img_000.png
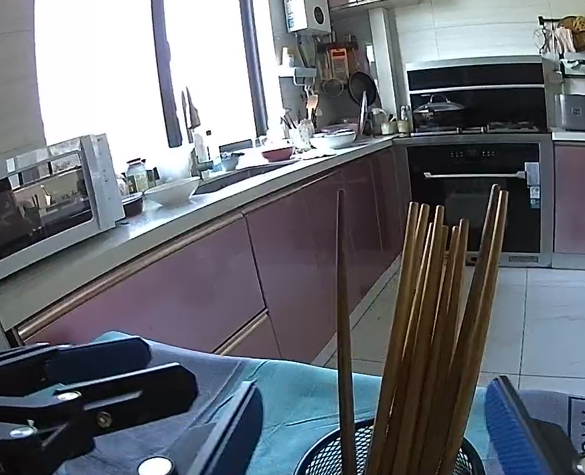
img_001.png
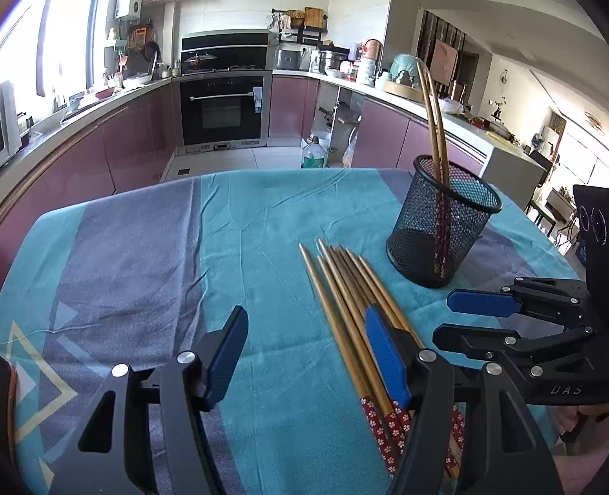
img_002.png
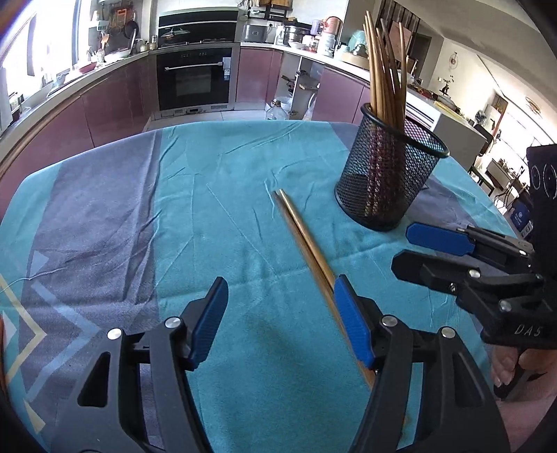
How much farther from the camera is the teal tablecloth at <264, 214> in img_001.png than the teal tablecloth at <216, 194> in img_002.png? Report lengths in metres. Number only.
0.06
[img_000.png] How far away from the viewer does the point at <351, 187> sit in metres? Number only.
1.83
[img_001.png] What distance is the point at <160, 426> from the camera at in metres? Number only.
0.09
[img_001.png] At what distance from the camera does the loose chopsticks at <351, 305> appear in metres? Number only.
0.18
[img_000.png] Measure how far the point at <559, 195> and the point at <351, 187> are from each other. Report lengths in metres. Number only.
1.12
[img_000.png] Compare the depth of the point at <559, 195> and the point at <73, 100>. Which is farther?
point at <559, 195>
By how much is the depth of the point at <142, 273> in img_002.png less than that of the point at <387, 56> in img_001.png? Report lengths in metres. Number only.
1.11
